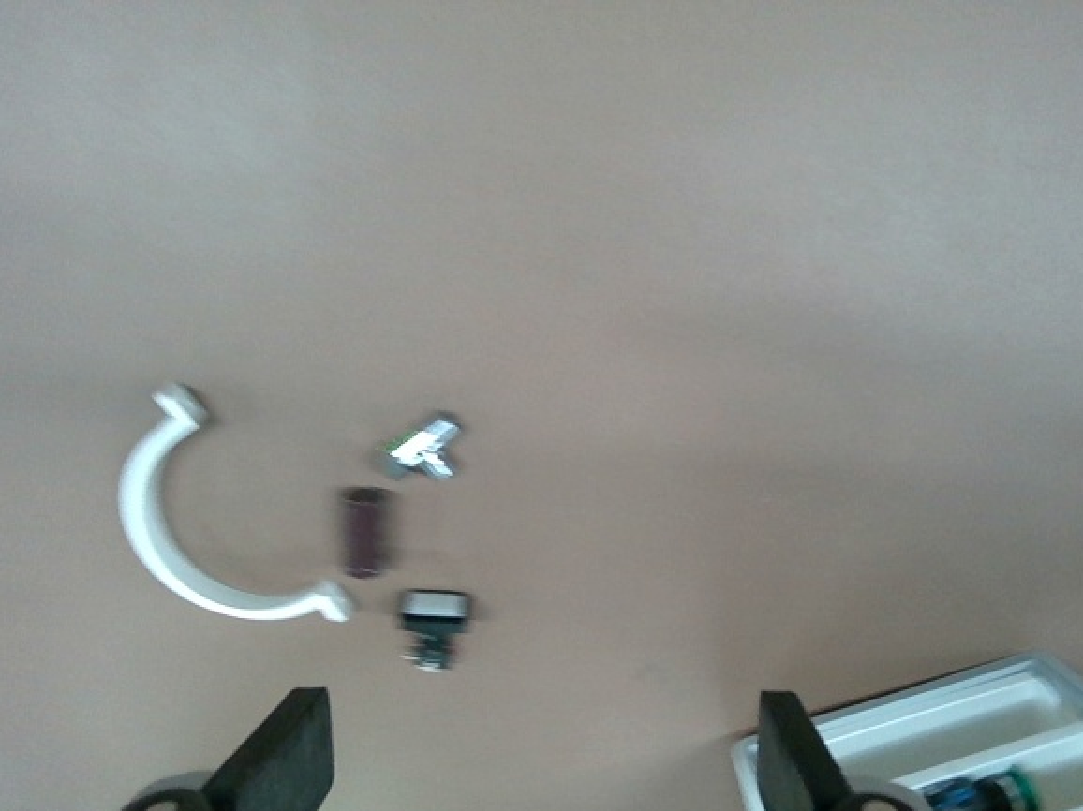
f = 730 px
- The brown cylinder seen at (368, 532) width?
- 1.4 in.
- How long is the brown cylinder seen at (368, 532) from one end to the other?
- 2.6 in.
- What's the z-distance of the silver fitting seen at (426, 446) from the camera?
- 20.0 in.
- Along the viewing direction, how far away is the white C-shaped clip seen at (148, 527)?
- 20.0 in.
